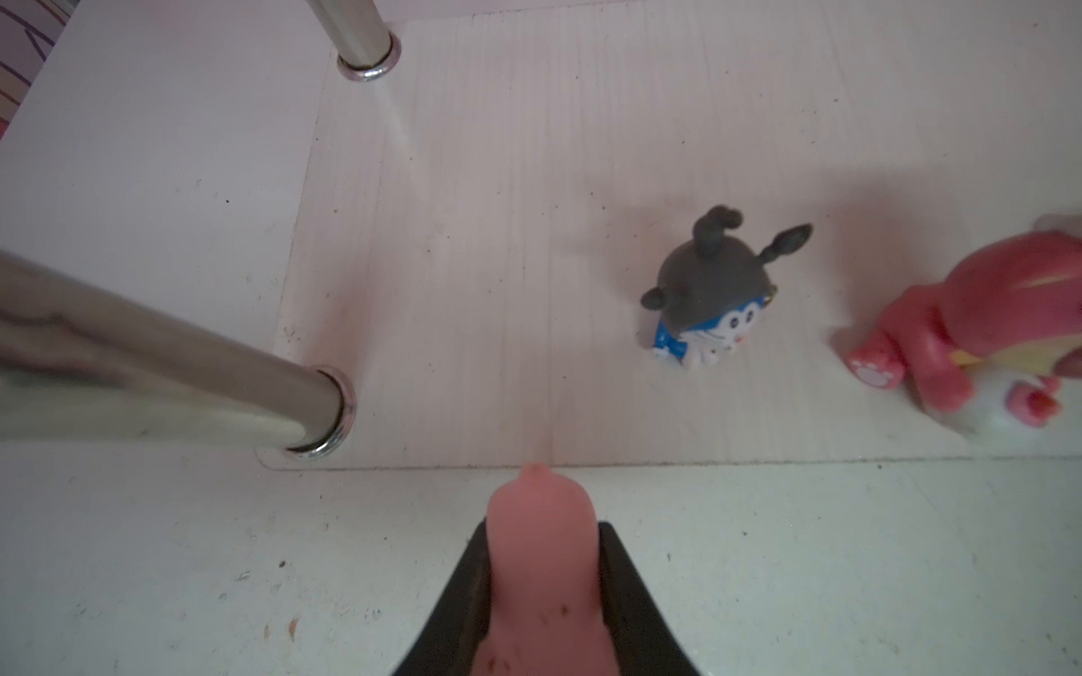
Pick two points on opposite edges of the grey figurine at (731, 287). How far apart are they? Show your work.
True span ≈ 2.7 cm
Opposite edges: (672, 251), (764, 307)
Span in the image = sqrt((764 - 672)^2 + (307 - 251)^2) = 108 px
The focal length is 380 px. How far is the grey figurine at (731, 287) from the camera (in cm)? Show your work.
Depth = focal length * true span / span in the image = 380 * 2.7 / 108 = 9.5 cm
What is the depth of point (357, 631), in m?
0.17
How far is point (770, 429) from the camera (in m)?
0.12
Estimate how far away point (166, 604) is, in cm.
18.0
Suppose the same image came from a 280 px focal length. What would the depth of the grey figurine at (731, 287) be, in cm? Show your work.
Depth = focal length * true span / span in the image = 280 * 2.7 / 108 = 7.0 cm
